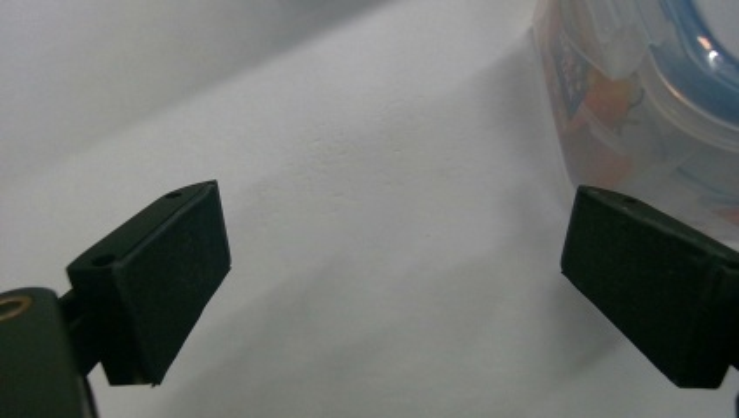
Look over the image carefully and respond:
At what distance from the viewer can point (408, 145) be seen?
0.14 m

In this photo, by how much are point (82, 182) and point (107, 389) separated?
8.4 cm

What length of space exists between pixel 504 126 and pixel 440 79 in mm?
34

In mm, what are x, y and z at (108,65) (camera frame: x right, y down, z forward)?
(-123, -68, 177)

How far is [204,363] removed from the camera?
0.368 ft

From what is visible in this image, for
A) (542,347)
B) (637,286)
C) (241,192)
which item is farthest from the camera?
(241,192)

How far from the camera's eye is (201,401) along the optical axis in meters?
0.11

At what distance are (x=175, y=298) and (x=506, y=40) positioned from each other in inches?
6.35

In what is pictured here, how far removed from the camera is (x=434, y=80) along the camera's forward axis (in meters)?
0.16

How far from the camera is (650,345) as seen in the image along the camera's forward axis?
0.07 metres

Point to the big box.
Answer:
(645, 96)

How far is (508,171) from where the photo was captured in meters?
0.13

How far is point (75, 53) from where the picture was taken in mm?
183

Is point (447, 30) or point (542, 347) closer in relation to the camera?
point (542, 347)

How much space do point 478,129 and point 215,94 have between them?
111mm

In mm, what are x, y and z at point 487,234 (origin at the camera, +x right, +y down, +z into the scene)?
(38, 8, 124)

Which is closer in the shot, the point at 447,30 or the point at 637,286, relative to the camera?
the point at 637,286

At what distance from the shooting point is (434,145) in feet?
0.47
